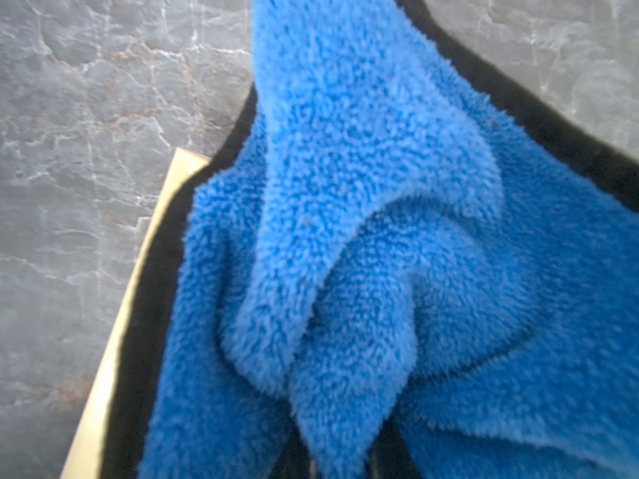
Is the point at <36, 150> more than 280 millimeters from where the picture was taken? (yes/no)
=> no
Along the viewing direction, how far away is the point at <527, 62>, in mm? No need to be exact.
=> 99 millimeters
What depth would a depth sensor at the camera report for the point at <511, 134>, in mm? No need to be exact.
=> 77 millimeters
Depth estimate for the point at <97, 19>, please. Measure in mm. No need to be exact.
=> 109 millimeters
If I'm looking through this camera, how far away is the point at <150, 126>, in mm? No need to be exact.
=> 111 millimeters
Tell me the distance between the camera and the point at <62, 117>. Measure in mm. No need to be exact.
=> 113 millimeters
